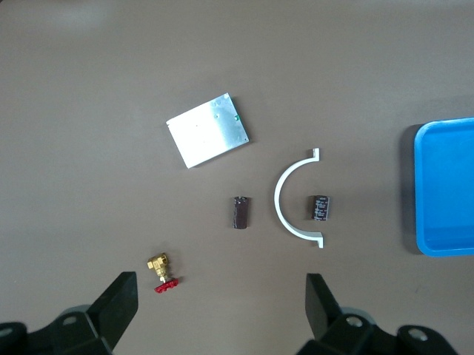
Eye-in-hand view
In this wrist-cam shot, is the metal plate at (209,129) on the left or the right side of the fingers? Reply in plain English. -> The lateral correction needed for the metal plate at (209,129) is to the left.
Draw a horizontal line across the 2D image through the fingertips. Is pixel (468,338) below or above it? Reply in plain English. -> Pixel (468,338) appears below the fingertips in the 2D image.
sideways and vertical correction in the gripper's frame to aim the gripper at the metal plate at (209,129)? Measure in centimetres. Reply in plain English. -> To center the metal plate at (209,129) on the tool axis, the gripper moves 4.6 cm left and 12.5 cm up.
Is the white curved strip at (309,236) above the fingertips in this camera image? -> Yes.
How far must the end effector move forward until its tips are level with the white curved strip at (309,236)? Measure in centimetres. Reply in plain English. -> Projected onto the approach axis, the distance from the fingertips to the white curved strip at (309,236) comes to 40.7 cm.
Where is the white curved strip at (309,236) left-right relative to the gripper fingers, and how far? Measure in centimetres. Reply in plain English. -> The lateral move that lines the hand up with the white curved strip at (309,236) is 15.1 cm right.
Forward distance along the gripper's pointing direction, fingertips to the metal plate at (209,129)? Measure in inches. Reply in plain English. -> The approach depth from the fingertips to the metal plate at (209,129) is about 15.4 in.
